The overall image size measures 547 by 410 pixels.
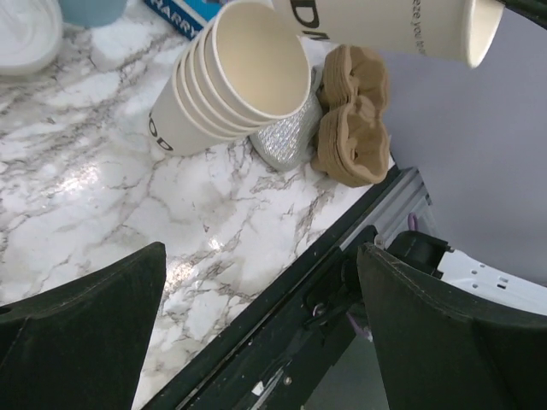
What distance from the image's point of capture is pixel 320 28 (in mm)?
188

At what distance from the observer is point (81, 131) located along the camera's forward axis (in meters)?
0.321

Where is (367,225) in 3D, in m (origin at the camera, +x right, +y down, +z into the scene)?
(0.158, 0.029, 0.573)

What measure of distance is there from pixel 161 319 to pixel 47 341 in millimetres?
293

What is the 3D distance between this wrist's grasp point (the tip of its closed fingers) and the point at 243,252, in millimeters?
271

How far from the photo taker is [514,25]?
1.552ft

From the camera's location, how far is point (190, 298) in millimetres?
366

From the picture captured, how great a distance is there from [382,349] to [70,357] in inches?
3.78

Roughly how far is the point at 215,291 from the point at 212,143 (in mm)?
172

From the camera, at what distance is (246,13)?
0.790ft

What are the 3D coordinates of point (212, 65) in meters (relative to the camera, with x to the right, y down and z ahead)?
(-0.042, -0.096, 0.223)

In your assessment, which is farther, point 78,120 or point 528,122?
point 528,122

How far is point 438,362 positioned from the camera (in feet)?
0.254

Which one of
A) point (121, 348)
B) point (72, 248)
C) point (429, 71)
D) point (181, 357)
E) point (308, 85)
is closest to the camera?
point (121, 348)

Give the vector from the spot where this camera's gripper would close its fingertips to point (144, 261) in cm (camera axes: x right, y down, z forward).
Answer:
(-4.2, 0.1, -2.5)

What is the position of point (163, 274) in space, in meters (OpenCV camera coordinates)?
(-0.049, 0.029, 0.147)

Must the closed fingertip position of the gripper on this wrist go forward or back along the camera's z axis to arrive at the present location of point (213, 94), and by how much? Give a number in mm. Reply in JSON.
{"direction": "forward", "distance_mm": 87}

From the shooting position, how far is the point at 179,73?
259mm

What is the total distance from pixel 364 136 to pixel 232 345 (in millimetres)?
348

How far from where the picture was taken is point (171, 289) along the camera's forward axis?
1.163ft

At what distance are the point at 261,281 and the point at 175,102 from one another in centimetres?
24.4

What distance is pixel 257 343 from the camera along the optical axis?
0.412m

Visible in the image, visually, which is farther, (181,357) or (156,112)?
(181,357)

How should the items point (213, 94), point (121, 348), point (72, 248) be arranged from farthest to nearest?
point (72, 248)
point (213, 94)
point (121, 348)

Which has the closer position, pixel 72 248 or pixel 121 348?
pixel 121 348

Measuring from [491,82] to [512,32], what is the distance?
7.3cm

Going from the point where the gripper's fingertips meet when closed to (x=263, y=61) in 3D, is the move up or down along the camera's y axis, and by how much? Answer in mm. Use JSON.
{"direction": "up", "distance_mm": 138}
